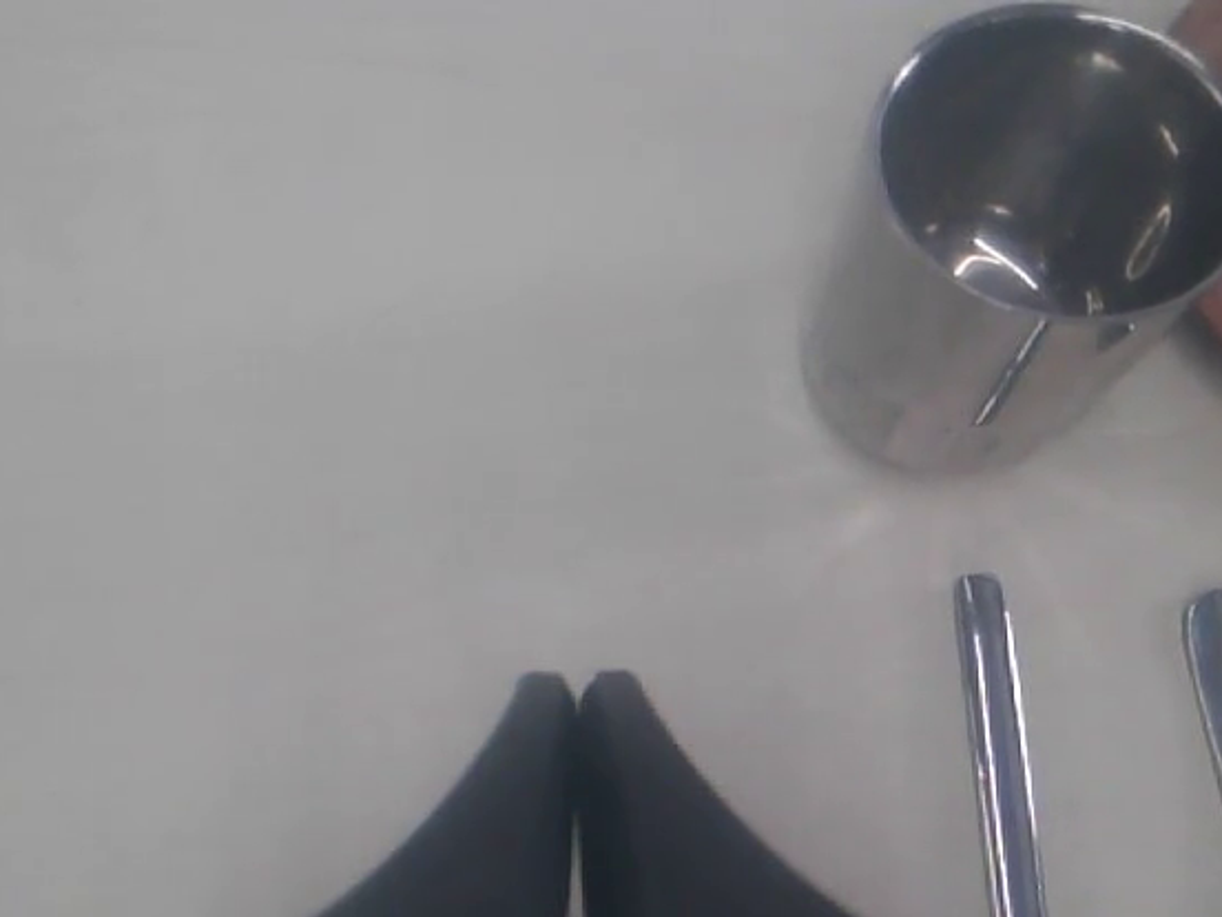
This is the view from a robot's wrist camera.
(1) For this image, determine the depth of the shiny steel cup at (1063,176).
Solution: approx. 25 cm
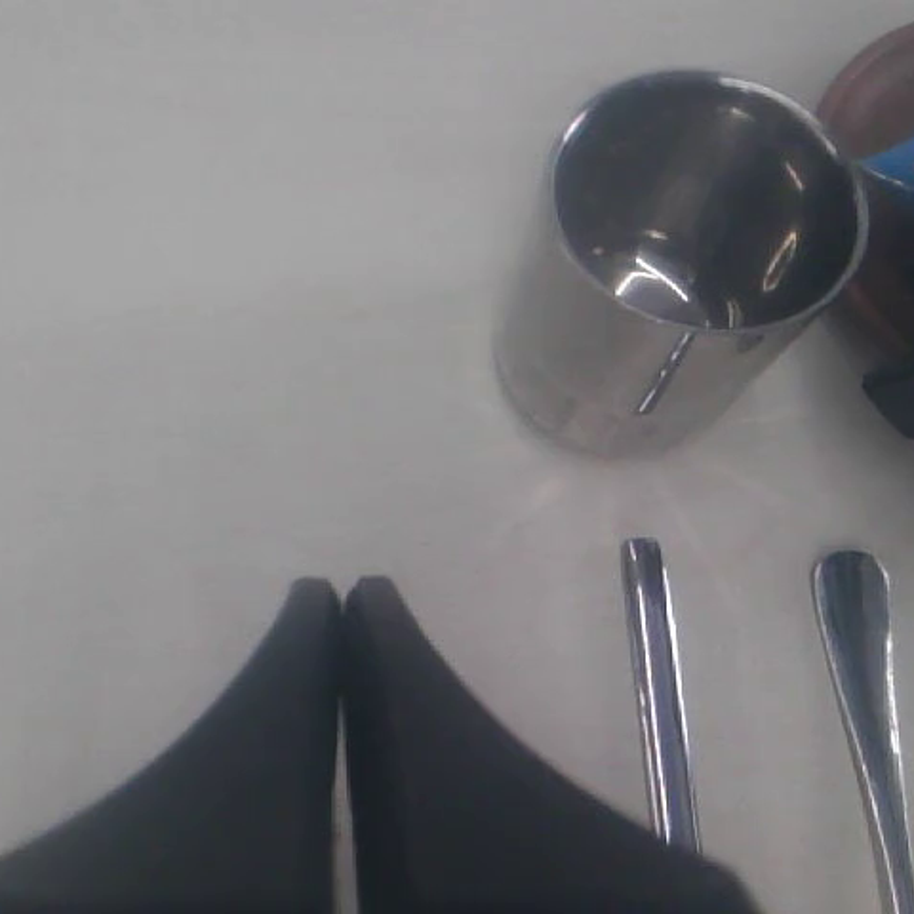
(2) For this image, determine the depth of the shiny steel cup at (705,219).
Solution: approx. 26 cm
